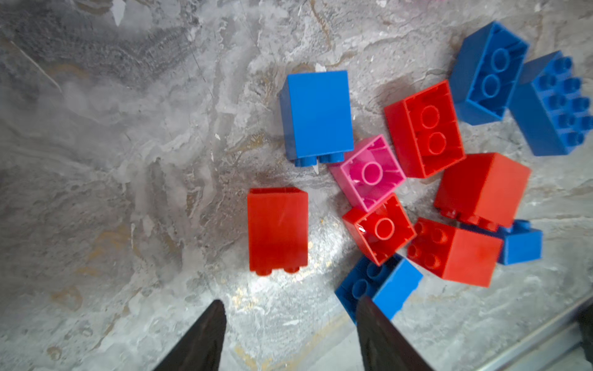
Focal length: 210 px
Hauling the pink lego at (x=369, y=175) over to the blue brick at (x=491, y=57), which side of the pink lego at (x=369, y=175) is the trailing side, right or left?
(A) right
(B) left
B
Camera's view: is rightward or leftward the way to push the pink lego at (x=369, y=175) so it ends up touching the blue brick at (x=491, y=57)?
(A) rightward
(B) leftward
A
